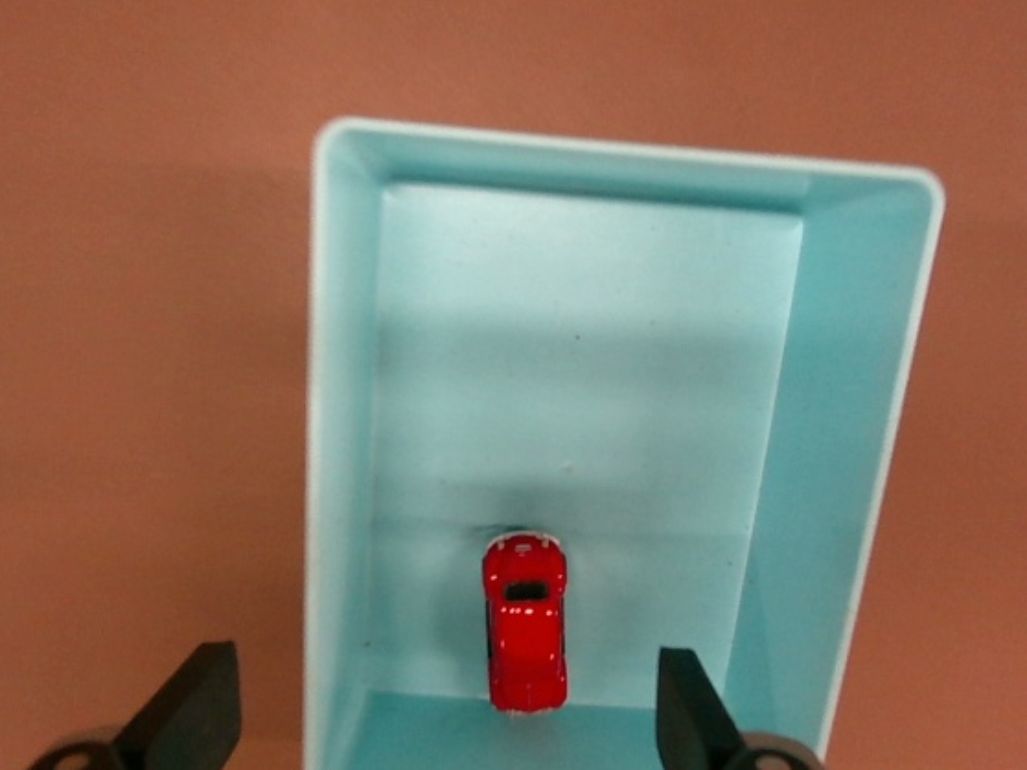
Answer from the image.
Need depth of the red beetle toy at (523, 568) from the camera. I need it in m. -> The depth is 0.380 metres.
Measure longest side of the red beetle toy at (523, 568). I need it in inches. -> 4.0 inches end to end.
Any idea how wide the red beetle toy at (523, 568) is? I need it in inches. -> Probably around 1.6 inches.
